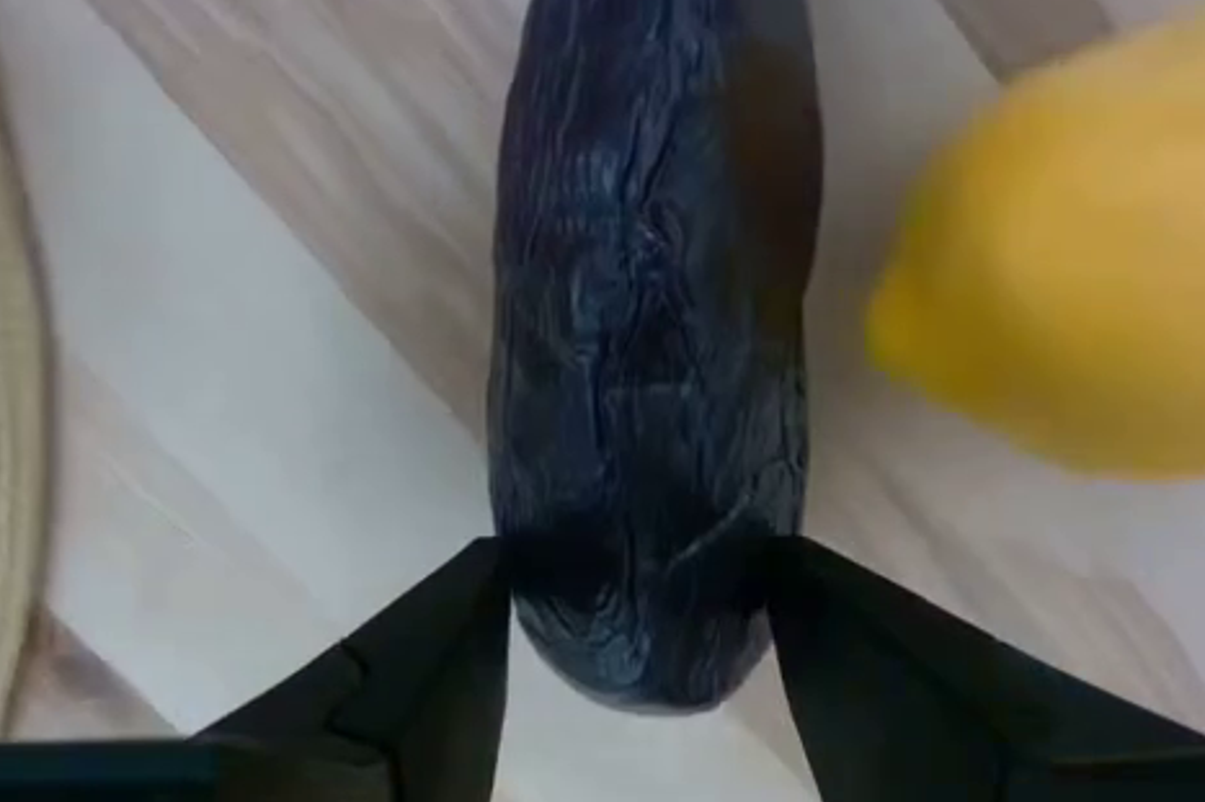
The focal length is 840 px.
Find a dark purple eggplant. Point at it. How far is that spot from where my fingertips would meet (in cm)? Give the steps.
Where the fingertips would meet: pixel (640, 577), depth ≈ 11.0 cm
Dark purple eggplant: pixel (661, 127), depth ≈ 8.3 cm
Ahead = object depth − fingertip depth = 8.3 − 11.0 = -2.7 cm
Right of the fingertips ≈ 0.0 cm
Down from the fingertips ≈ -4.9 cm
Straight-line distance = √(ahead² + right² + down²) = √((-2.7)² + 0.0² + (-4.9)²) = 5.6 cm
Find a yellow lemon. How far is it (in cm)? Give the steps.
Location: (1126, 305)
Edge pixels: (1123, 42), (1123, 473)
Size in pixels = 473 − 42 = 431 px
True size ≈ 4.5 cm
Distance from the camera = focal length × true size ÷ size in pixels = 840 × 4.5 ÷ 431 = 8.8 cm
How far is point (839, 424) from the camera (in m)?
0.127
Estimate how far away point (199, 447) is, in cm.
14.1
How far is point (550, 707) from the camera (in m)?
0.149
